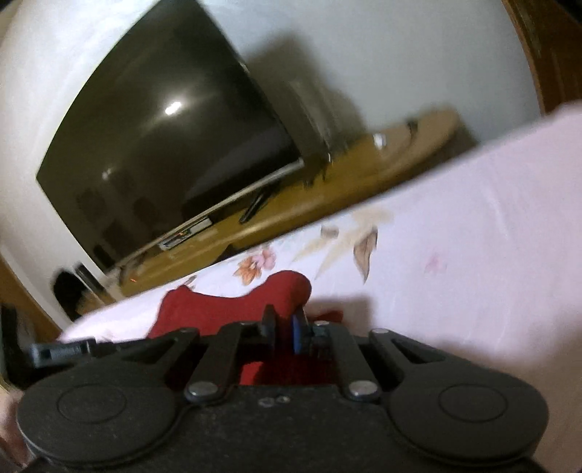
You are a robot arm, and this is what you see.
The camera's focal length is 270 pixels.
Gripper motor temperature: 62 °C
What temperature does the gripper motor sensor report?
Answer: 62 °C
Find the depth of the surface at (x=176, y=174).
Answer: ~85.0 cm.
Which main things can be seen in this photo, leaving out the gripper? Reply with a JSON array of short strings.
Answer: ["television", "wooden stand", "crumpled fabric item", "pale surface with a floral print", "wall"]
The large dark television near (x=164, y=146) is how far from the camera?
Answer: ~79.3 cm.
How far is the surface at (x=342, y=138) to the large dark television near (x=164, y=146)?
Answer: ~61.5 cm.
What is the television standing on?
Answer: A wooden stand
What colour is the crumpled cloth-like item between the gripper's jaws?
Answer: It is dark red.
